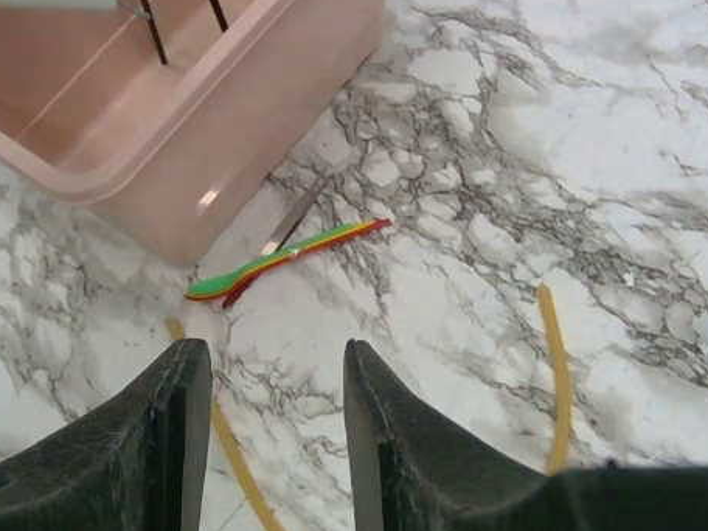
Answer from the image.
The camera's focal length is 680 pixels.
- Guess how far point (x=75, y=44) is from the lens. Answer in cm.
- 49.8 cm
- I need to know which is nearer the camera, point (x=454, y=320) or point (x=124, y=152).
- point (x=124, y=152)
- Based on this photo, what's the distance between point (x=598, y=218) and point (x=511, y=118) in cm?
- 9.5 cm
- Between point (x=561, y=205) and point (x=75, y=44), what's the distance in cm?
- 37.3 cm
